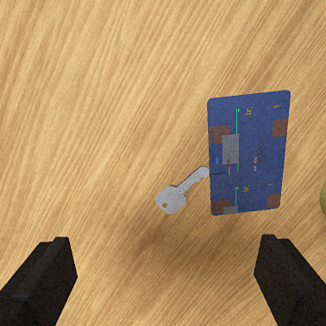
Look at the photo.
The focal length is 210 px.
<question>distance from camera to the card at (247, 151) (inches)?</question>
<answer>Estimated at 5.7 inches.</answer>
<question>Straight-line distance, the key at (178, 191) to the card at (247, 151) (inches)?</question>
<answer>Straight line: 2.2 inches.</answer>
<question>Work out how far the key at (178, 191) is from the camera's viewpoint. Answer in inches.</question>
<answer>It's 5.9 inches away.</answer>
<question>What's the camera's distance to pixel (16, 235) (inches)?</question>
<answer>Roughly 6.4 inches from the viewpoint.</answer>
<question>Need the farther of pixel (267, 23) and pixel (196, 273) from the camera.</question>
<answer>Pixel (196, 273) is more distant.</answer>
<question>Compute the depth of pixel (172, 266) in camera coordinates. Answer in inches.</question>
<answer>That's 6.8 inches.</answer>
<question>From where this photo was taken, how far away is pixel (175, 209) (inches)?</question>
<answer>That's 6.1 inches.</answer>
